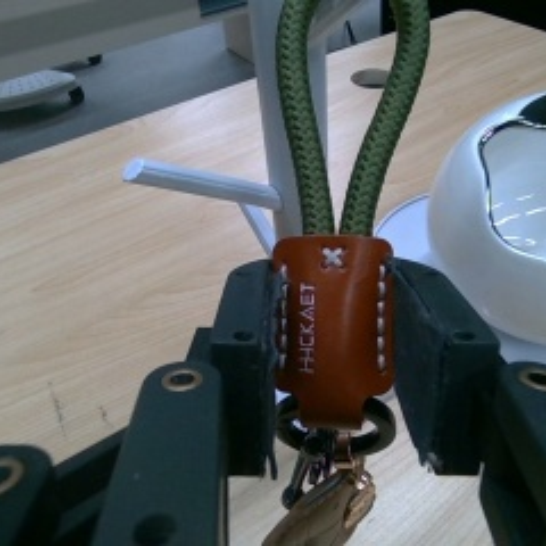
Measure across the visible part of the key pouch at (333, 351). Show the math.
Real size ≈ 3.7 cm
Edge pixels: (333, 235), (333, 426)
Size in the image = 426 - 235 = 191 px
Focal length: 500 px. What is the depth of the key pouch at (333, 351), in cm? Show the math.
Distance from the camera = focal length * real size / size in the image = 500 * 3.7 / 191 = 9.7 cm
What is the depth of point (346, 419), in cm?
9.4
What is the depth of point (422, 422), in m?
0.08
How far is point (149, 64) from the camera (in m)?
2.19
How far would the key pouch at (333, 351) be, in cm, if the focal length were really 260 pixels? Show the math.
Distance from the camera = focal length * real size / size in the image = 260 * 3.7 / 191 = 5.0 cm
